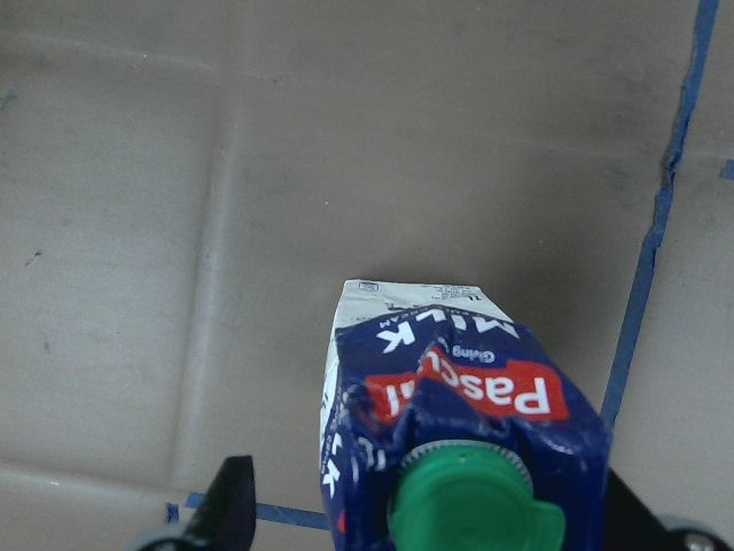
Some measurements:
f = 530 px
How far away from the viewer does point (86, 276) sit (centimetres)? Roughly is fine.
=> 29 centimetres
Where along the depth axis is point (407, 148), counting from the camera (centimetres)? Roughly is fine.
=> 28 centimetres
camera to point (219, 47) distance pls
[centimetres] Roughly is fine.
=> 28 centimetres
